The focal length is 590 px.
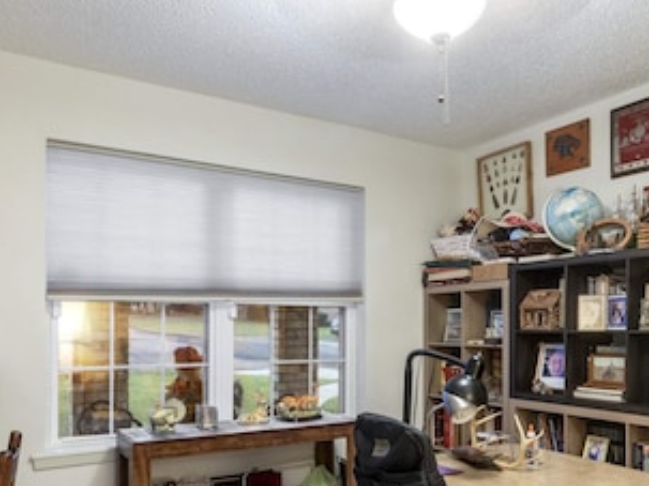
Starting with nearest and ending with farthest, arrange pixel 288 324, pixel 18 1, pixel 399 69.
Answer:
pixel 18 1
pixel 399 69
pixel 288 324

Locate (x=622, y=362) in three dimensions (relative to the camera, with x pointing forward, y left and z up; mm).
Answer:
(2935, -1557, -632)

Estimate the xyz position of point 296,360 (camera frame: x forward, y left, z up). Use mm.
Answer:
(3743, 172, -776)

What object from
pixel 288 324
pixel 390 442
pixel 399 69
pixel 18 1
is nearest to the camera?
pixel 390 442

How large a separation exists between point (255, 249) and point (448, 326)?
4.94 feet

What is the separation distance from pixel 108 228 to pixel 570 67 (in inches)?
98.9

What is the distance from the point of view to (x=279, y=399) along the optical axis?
3592 millimetres

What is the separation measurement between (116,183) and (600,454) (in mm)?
2921

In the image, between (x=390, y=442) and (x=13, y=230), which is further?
(x=13, y=230)

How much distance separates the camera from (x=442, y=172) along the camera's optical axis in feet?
14.4

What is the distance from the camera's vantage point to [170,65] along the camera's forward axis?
123 inches

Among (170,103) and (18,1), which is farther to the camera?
(170,103)

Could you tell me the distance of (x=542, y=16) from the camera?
100 inches

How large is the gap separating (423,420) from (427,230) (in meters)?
1.37

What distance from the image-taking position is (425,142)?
428 centimetres

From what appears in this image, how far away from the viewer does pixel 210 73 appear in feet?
10.6

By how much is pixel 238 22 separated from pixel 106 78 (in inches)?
38.0

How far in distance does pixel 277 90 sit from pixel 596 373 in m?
2.34

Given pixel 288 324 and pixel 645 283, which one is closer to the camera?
pixel 645 283

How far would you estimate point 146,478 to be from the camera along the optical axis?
2.72 m

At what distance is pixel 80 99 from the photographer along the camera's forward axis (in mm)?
3190

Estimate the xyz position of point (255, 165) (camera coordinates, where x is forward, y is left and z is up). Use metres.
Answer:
(3.62, 0.40, 0.43)

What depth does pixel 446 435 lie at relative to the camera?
378cm
